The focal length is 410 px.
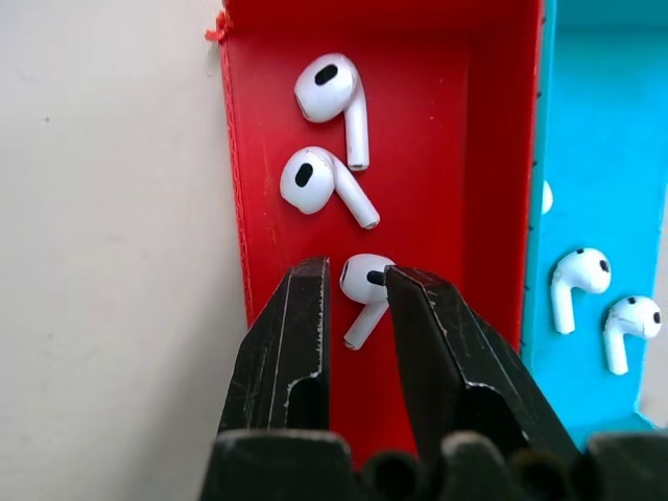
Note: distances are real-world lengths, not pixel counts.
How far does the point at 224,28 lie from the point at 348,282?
75mm

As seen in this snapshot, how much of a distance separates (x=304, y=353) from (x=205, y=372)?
75mm

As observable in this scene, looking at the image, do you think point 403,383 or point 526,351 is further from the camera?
point 526,351

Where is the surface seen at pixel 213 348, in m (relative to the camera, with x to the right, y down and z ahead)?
(-0.035, 0.030, 0.126)

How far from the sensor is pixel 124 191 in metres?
0.112

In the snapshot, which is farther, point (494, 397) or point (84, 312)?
point (84, 312)

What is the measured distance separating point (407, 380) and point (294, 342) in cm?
3.0

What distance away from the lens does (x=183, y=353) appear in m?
0.125

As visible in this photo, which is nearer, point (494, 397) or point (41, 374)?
point (494, 397)

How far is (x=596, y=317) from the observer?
0.149 metres

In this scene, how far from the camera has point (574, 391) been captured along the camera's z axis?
154 mm

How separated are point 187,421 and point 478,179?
116 mm

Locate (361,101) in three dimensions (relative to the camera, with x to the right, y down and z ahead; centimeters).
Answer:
(0.9, -4.1, 11.3)

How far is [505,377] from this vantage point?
62 mm

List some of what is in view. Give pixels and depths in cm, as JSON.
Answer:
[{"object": "red tray", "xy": [458, 146], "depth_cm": 12.5}, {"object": "earbuds", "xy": [360, 291], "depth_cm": 12.2}, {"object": "blue tray", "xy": [595, 124], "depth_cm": 13.2}]

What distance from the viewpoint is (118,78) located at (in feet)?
0.348

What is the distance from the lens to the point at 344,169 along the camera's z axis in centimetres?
11.9

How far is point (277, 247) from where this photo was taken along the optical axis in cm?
12.3
